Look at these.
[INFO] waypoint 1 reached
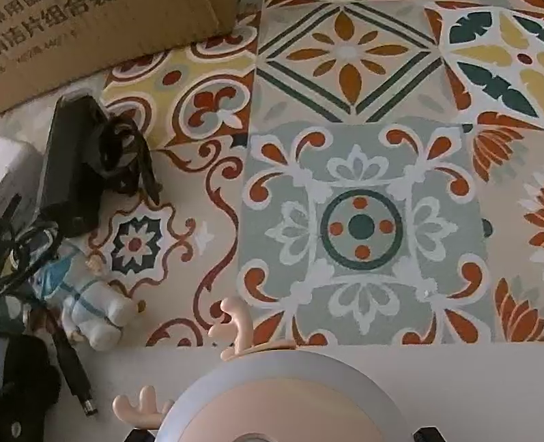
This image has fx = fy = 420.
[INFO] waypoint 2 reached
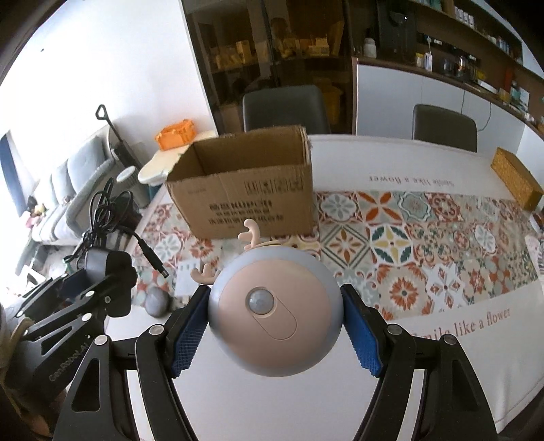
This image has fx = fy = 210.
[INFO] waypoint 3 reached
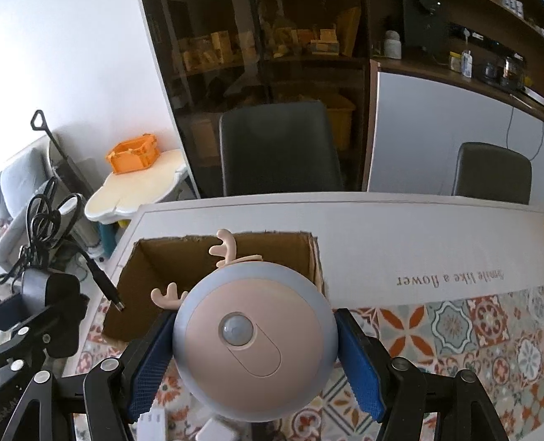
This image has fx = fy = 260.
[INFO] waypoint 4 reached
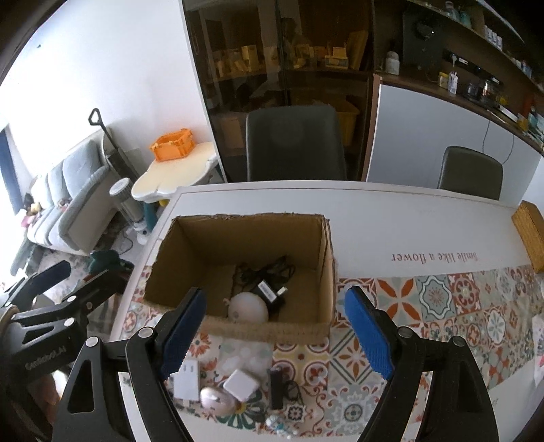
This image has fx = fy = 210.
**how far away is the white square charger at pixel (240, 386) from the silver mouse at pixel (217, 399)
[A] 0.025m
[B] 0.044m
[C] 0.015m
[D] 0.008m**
B

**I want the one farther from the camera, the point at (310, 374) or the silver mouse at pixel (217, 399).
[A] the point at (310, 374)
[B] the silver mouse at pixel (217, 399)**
A

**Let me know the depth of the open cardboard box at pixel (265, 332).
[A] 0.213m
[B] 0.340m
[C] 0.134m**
A

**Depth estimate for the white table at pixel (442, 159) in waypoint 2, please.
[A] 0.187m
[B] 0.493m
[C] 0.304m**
B

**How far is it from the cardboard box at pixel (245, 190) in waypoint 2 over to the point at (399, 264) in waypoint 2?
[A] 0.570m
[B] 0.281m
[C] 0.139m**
B

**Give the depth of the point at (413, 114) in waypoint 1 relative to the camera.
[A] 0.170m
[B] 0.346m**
A

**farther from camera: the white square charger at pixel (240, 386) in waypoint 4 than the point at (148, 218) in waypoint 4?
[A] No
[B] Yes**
A

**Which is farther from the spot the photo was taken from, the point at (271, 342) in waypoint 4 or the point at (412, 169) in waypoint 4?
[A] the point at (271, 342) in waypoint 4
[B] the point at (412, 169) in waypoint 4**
B

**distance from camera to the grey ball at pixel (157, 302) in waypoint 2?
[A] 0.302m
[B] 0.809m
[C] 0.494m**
A

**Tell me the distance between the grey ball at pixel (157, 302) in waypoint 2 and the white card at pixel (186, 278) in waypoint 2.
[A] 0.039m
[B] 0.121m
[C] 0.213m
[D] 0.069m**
D

